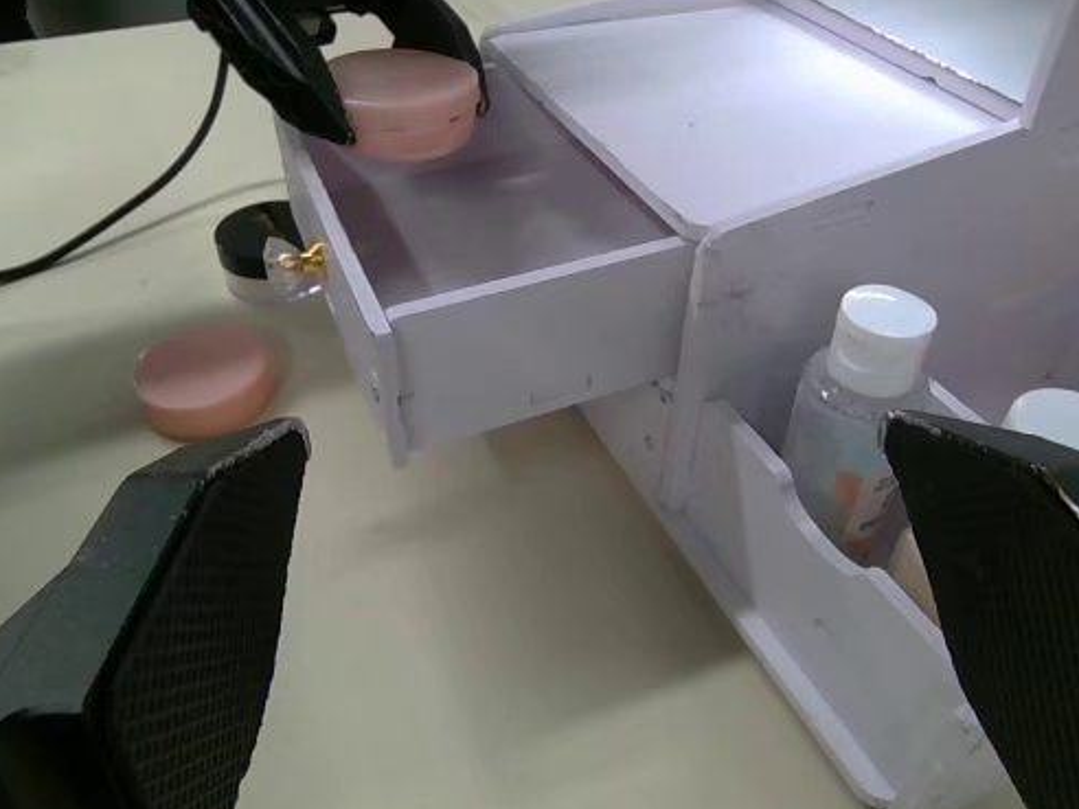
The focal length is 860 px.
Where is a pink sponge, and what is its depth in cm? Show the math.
Location: (205, 382)
Endpoints: (140, 403), (275, 358)
Apparent size = sqrt((275 - 140)^2 + (403 - 358)^2) = 142 px
True size: about 5.3 cm
Depth = focal length * true size / apparent size = 860 * 5.3 / 142 = 32.1 cm
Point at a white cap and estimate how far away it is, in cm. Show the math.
Location: (882, 334)
Endpoints: (863, 392), (896, 288)
Apparent size = sqrt((896 - 863)^2 + (392 - 288)^2) = 109 px
True size: about 2.7 cm
Depth = focal length * true size / apparent size = 860 * 2.7 / 109 = 21.3 cm
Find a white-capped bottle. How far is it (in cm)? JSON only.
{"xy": [862, 378], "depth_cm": 20.9}
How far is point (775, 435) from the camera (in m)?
0.273
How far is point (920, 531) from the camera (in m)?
0.096
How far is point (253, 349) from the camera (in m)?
0.349
